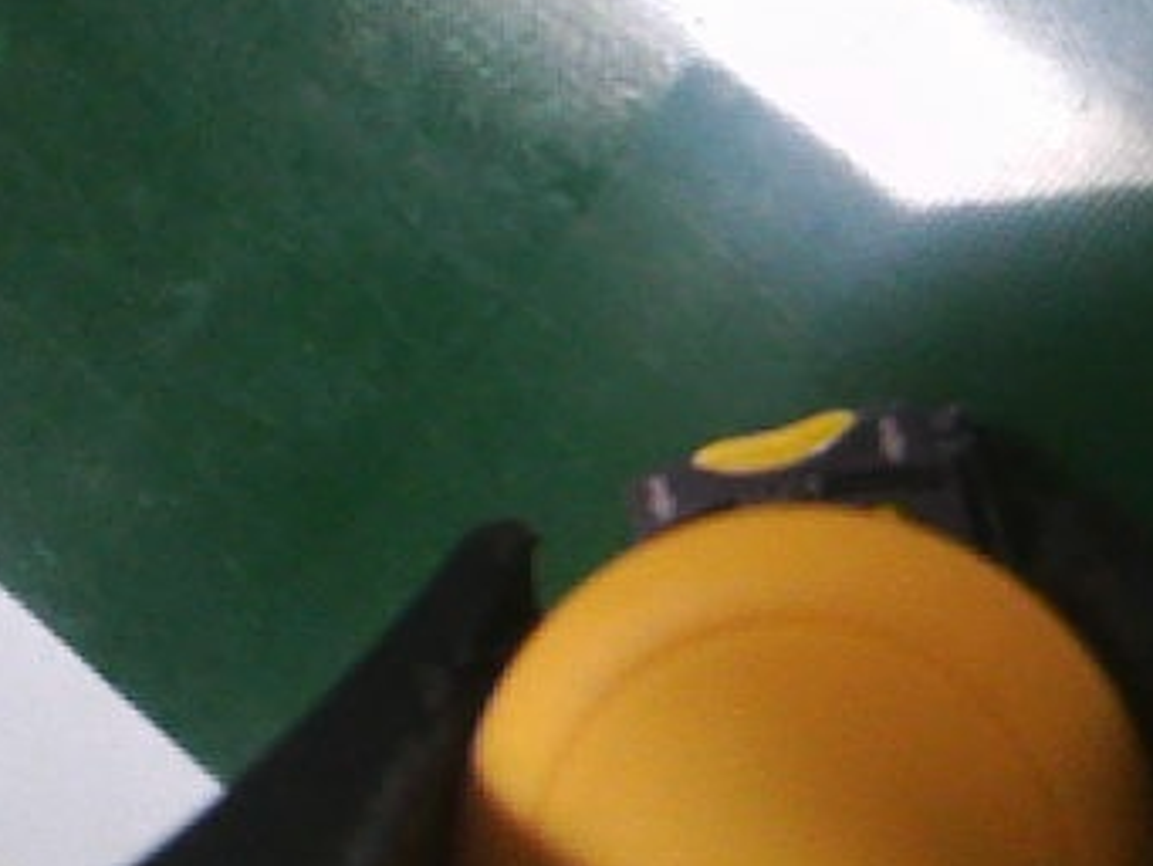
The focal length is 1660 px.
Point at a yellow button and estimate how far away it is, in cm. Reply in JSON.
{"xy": [813, 786], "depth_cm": 8.0}
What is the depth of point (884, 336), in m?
0.163
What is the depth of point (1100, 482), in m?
0.159
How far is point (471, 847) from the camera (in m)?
0.084
